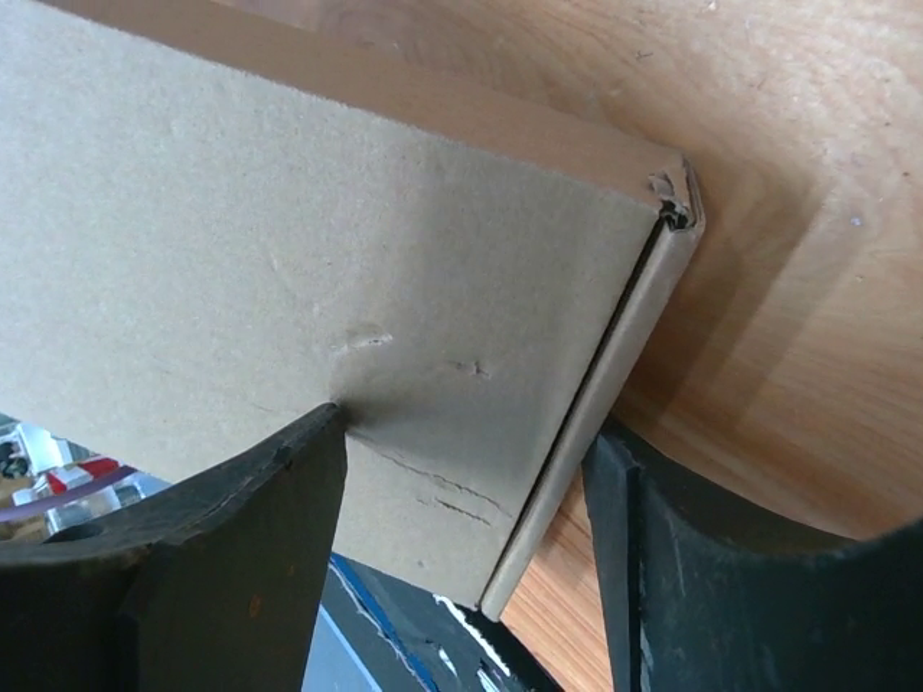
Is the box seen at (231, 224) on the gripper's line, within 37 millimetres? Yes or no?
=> no
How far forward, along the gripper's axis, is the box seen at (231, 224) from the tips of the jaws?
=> 1.5 centimetres
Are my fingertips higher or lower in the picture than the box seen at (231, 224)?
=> lower
